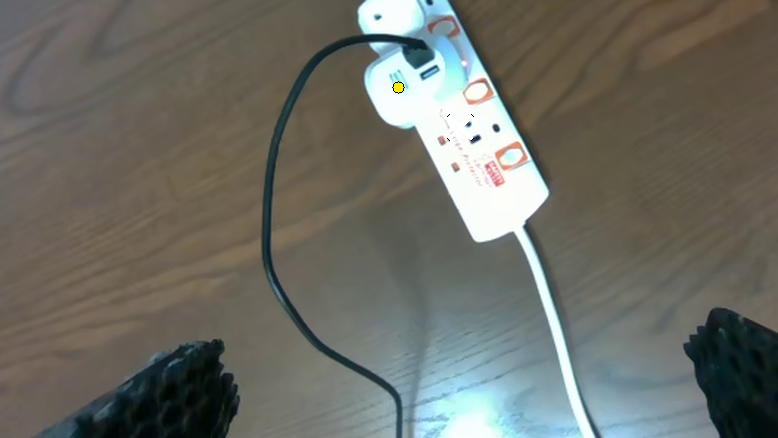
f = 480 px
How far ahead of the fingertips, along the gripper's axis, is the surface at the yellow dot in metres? 0.253 meters
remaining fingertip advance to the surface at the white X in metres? 0.266 meters
